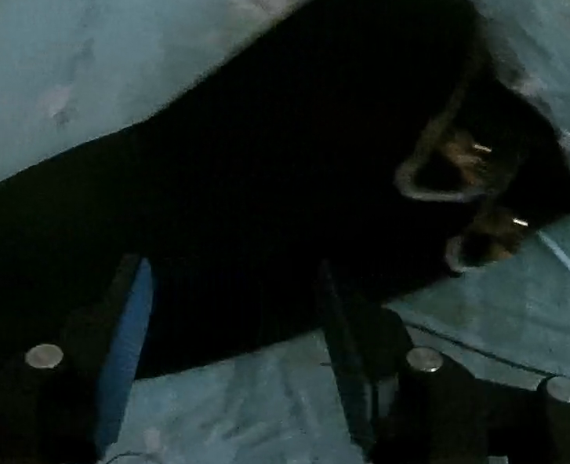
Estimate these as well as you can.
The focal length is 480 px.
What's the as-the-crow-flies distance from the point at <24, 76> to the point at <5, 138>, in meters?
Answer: ~0.058 m
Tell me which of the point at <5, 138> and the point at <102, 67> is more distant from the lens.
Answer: the point at <5, 138>
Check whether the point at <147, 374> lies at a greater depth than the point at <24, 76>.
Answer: no
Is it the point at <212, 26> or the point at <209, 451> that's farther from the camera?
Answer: the point at <212, 26>
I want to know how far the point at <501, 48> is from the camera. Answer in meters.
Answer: ~0.160 m
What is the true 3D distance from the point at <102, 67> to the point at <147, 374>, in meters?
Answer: ~0.213 m
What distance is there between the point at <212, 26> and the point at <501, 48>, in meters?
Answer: ~0.174 m
